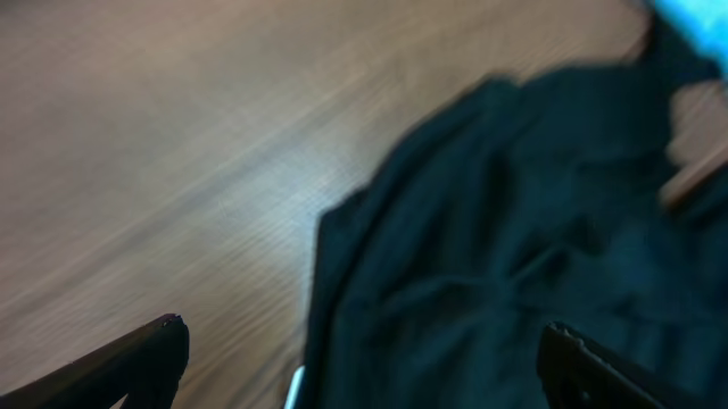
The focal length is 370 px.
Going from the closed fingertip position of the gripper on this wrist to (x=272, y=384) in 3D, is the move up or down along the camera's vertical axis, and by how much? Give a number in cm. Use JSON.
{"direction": "down", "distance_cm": 7.1}

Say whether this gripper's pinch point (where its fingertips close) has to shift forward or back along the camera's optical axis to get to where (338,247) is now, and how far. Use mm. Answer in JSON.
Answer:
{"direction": "forward", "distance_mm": 141}

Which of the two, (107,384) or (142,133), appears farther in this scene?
(142,133)

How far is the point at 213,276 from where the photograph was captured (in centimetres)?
21.9

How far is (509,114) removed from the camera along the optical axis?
0.924 ft

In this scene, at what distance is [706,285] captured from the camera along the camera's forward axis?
271mm

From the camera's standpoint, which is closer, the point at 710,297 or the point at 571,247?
the point at 571,247

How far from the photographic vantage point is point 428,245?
242mm

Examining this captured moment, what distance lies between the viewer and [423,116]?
26.8 cm

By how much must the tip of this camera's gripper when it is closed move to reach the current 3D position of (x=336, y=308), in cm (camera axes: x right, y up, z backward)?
(-1.7, -2.9, -13.1)

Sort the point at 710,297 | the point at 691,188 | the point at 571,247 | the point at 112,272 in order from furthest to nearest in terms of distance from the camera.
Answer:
the point at 691,188
the point at 710,297
the point at 571,247
the point at 112,272

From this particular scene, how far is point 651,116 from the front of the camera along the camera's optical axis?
1.022ft

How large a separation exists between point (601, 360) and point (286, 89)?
23.1 cm

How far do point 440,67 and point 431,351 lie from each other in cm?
20.3

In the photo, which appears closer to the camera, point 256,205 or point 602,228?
point 256,205

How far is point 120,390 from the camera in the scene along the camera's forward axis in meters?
0.071

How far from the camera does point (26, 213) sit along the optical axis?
0.205 metres

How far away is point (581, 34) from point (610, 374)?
1.094 feet

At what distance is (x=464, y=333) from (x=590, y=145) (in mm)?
183

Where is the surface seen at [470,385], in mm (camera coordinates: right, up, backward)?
(68, -117, -238)

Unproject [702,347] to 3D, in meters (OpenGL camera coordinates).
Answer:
(0.249, -0.105, -0.271)

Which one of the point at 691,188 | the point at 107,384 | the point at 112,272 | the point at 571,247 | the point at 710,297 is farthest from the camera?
the point at 691,188

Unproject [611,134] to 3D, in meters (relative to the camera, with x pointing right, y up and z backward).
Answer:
(0.201, 0.058, -0.299)

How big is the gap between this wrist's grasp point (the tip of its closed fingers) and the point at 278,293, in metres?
0.142

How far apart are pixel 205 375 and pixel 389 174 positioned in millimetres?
165

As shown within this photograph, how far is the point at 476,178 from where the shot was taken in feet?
0.862

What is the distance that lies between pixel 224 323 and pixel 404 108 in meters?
0.184
